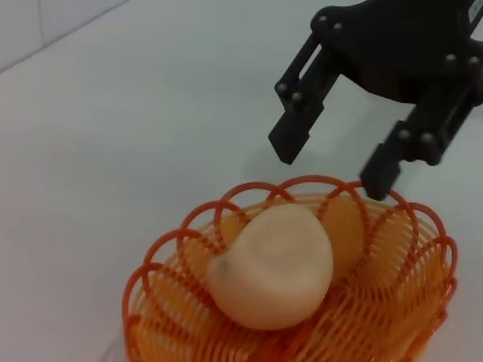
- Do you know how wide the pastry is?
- approximately 6.7 centimetres
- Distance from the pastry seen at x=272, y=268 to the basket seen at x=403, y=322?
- approximately 7.0 centimetres
